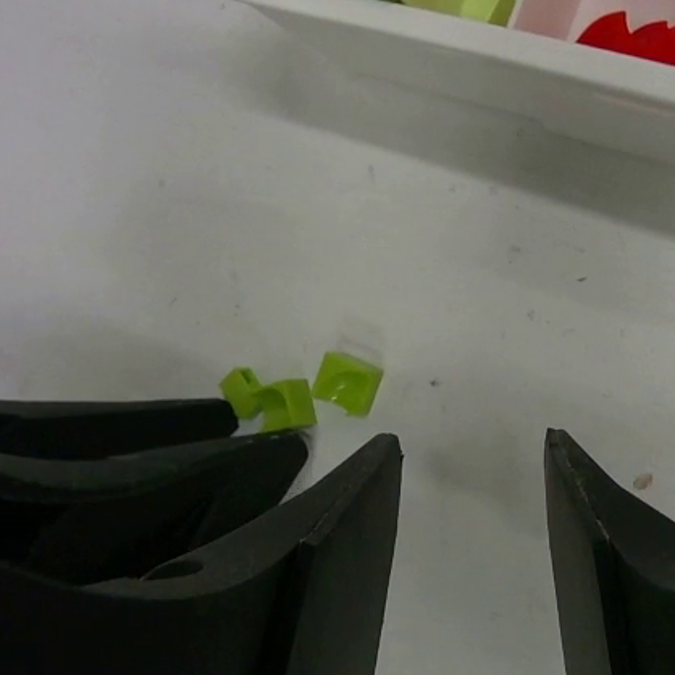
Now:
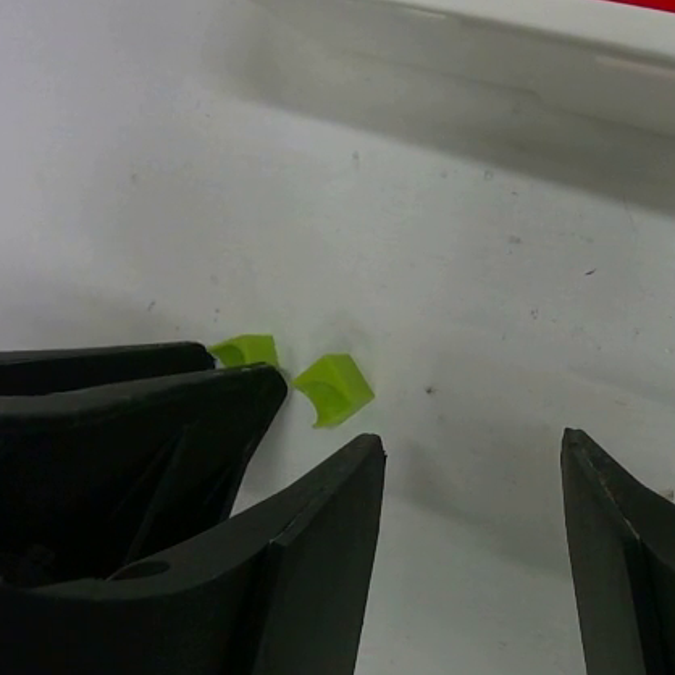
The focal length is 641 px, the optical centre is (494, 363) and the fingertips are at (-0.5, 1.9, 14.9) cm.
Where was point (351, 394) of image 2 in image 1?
[368, 389]
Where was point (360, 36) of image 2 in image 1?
[379, 62]
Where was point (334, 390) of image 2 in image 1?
[352, 385]
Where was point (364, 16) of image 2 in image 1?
[387, 49]
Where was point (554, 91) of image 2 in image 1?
[554, 118]
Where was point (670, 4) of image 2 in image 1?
[657, 52]
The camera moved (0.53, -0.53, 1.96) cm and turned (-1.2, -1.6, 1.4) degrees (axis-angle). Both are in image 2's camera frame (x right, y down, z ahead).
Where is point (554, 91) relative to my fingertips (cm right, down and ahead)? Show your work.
Same point in image 1: (554, 118)
Lens distortion: small, but the point shifts too little to triangulate reliably
Depth ~ 15.3 cm
Right of the camera = (x - centre x) * depth / focal length = (554 - 494) * 15.3 / 641 = 1.4 cm
Down from the camera = (y - centre y) * depth / focal length = (91 - 363) * 15.3 / 641 = -6.5 cm
From the fingertips = (right, down, depth) - fingertips = (1.4, -6.5, 15.3) - (-0.5, 1.9, 14.9) = (1.9, -8.4, 0.4) cm
Between the fingers? no
